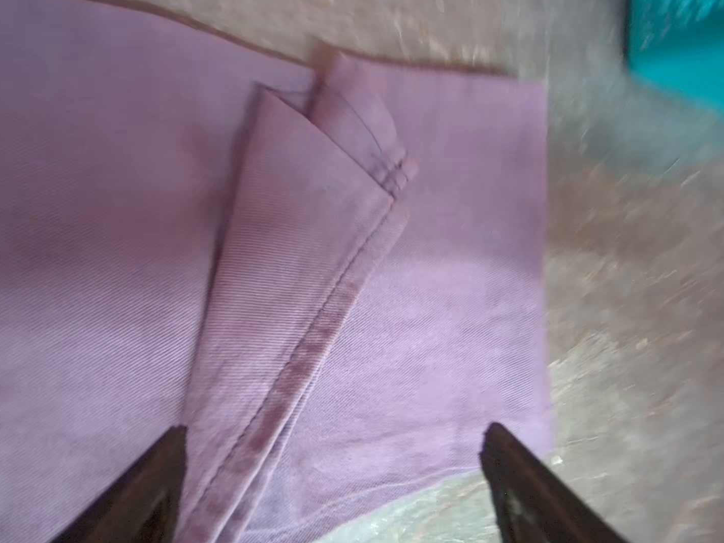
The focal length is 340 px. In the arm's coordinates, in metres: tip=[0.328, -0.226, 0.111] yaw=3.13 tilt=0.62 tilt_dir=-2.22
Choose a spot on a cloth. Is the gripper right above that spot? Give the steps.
Cloth: pixel (143, 252)
Going straight down, the gripper lands at: (265, 353)
Offset right in the image ≈ -0.058 m
Offset up in the image ≈ 0.050 m
Image right, in the arm's axes = (cos(yaw), sin(yaw)) = (cos(3.13), sin(3.13)) = (-1.000, 0.012)
Image up, in the arm's axes = (-sin(yaw), cos(yaw)) = (-0.012, -1.000)
Move = offset right × image right + offset up × image up = -0.058 × (-1.000, 0.012) + 0.050 × (-0.012, -1.000) = (0.057, -0.051) m
Goal = tip + move = (0.328, -0.226) + (0.057, -0.051) = (0.385, -0.277) m
Distance to move = √(0.057² + (-0.051)²) = 0.076 m
Lined up (within 0.02 m)? 0.076 ≥ 0.02, so no
